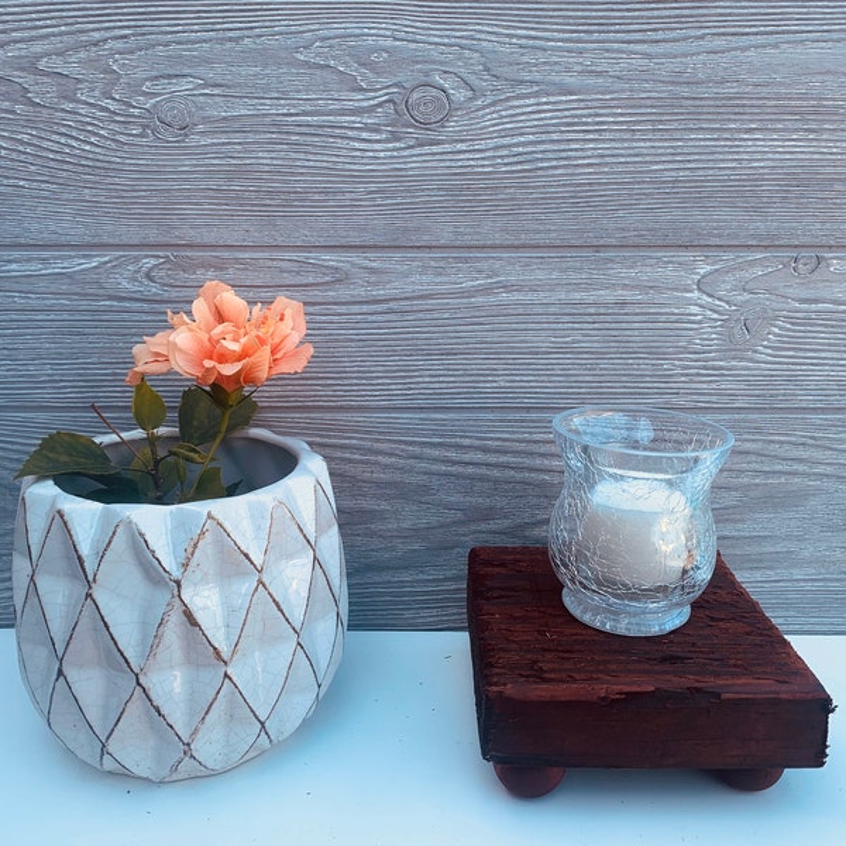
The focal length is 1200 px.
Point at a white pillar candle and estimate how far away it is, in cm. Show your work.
Location: (635, 533)
Edge pixels: (577, 547), (691, 520)
Apparent span = √((691 − 577)² + (547 − 520)²) = 117 px
True span ≈ 5.3 cm
Depth = focal length × true span ÷ apparent span = 1200 × 5.3 ÷ 117 = 54.4 cm
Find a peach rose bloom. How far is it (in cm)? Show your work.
Location: (227, 341)
Edge pixels: (133, 353), (305, 332)
Apparent span = √((305 − 133)² + (353 − 332)²) = 173 px
True span ≈ 7.6 cm
Depth = focal length × true span ÷ apparent span = 1200 × 7.6 ÷ 173 = 52.7 cm
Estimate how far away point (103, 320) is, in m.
0.61
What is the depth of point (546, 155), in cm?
59.7
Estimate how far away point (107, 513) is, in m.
0.50
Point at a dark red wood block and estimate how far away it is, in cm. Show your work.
Location: (633, 683)
Edge pixels: (473, 654), (825, 719)
Apparent span = √((825 − 473)² + (719 − 654)²) = 358 px
True span ≈ 15.3 cm
Depth = focal length × true span ÷ apparent span = 1200 × 15.3 ÷ 358 = 51.3 cm
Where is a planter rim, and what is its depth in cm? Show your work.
Location: (171, 432)
Edge pixels: (21, 494), (315, 454)
Apparent span = √((315 − 21)² + (494 − 454)²) = 297 px
True span ≈ 14.1 cm
Depth = focal length × true span ÷ apparent span = 1200 × 14.1 ÷ 297 = 57.0 cm
